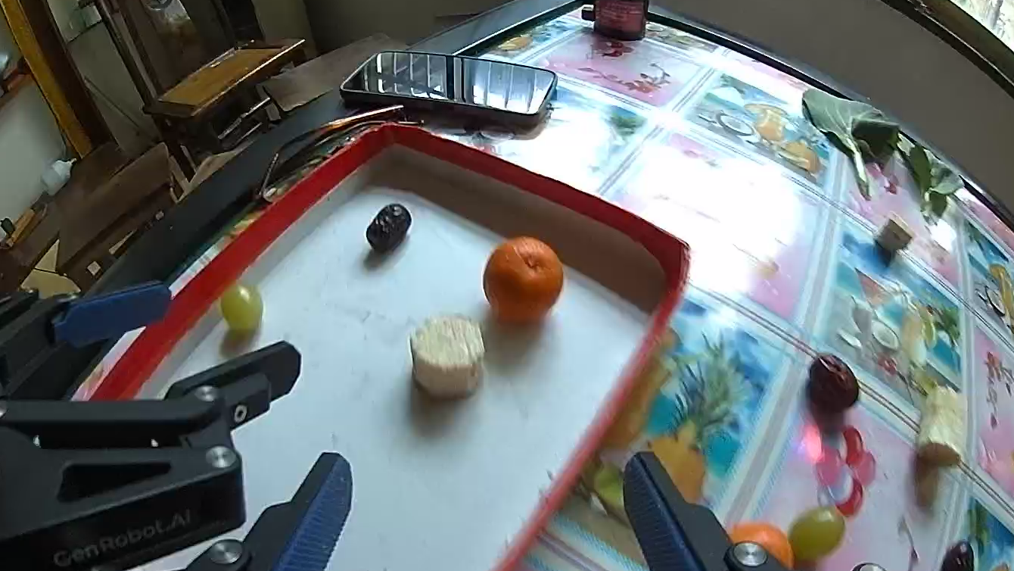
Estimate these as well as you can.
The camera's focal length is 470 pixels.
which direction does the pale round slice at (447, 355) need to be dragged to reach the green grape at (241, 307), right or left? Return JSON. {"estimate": "left"}
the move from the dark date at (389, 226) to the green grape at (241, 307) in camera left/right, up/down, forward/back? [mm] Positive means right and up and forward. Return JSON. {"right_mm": -72, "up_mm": -42, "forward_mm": -21}
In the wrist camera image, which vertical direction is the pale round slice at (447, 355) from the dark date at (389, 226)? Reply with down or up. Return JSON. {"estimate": "down"}
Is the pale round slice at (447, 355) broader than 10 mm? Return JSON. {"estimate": true}
